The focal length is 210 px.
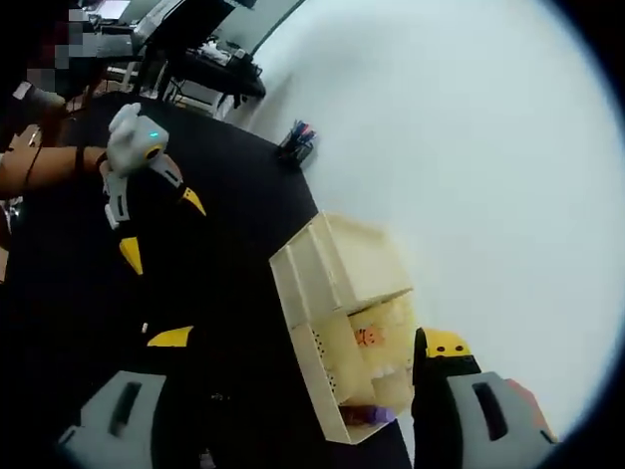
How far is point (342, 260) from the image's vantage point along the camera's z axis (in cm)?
26.2

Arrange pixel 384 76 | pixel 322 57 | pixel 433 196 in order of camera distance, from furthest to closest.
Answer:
pixel 322 57 > pixel 384 76 > pixel 433 196

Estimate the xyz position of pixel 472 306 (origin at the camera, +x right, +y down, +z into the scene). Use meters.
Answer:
(0.289, 0.129, 0.283)

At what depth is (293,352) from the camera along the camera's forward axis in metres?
0.296

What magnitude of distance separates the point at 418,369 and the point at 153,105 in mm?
688

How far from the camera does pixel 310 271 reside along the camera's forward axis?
0.299 metres

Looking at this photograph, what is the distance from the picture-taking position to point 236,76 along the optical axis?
888mm

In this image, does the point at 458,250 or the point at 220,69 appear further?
the point at 220,69

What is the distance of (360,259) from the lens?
29.9cm

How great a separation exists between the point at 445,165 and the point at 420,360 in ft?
1.338

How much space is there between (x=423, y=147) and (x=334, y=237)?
1.027ft

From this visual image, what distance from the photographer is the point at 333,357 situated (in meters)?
0.317

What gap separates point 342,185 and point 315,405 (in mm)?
504

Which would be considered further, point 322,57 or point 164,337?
point 322,57

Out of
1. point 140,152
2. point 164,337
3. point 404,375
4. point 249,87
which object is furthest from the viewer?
point 249,87

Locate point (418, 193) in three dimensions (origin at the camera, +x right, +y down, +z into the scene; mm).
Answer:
(221, -85, 398)

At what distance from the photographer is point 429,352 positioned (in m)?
0.079

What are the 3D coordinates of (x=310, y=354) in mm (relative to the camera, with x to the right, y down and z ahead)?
(-2, 177, 274)

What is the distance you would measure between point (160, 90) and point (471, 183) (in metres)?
1.171

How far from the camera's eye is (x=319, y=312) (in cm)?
27.6

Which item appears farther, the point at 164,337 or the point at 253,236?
the point at 253,236

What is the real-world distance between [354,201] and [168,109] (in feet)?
1.866

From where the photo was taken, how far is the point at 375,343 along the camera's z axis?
31.3 centimetres
